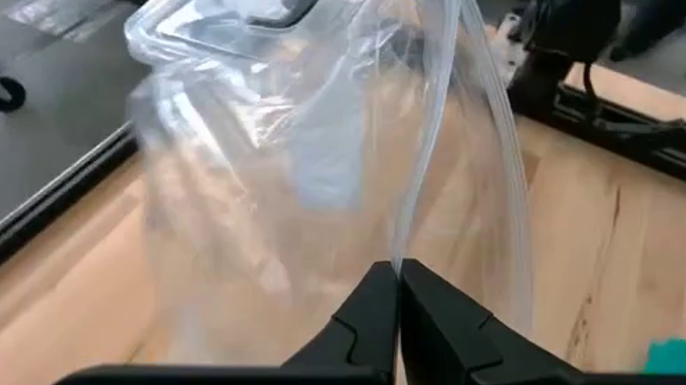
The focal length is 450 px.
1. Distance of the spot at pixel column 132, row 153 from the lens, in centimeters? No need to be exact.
51 centimeters
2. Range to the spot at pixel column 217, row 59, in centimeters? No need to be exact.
42 centimeters
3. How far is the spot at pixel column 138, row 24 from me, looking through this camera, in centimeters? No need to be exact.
40 centimeters
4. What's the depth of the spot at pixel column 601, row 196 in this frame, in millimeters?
525 millimeters
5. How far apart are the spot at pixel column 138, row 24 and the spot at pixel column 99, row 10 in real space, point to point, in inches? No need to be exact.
77 inches
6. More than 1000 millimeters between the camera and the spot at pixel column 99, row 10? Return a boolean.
true
